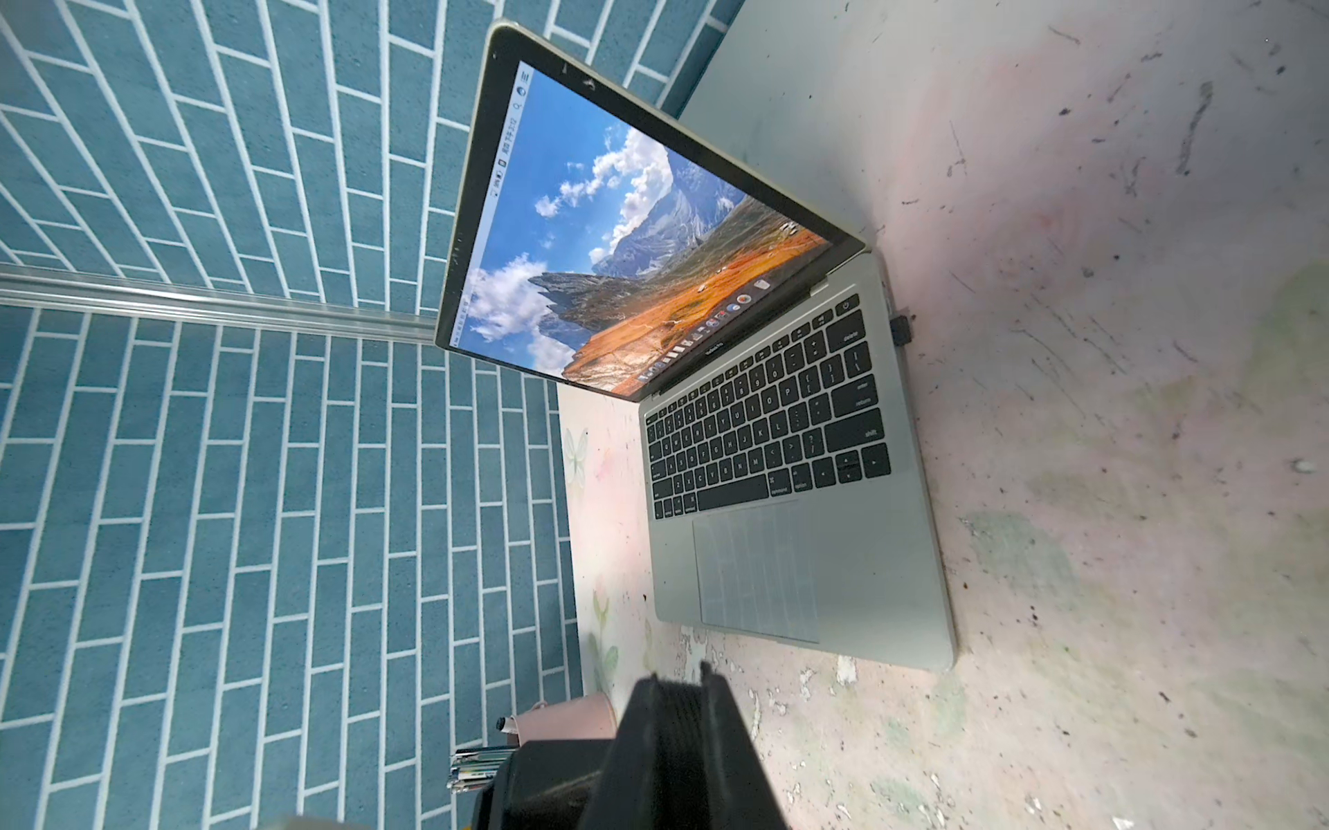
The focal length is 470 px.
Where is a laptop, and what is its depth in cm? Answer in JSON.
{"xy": [653, 281], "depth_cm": 30.7}
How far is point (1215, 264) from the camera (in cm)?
16.1
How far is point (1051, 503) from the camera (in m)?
0.201
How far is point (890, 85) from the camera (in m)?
0.270
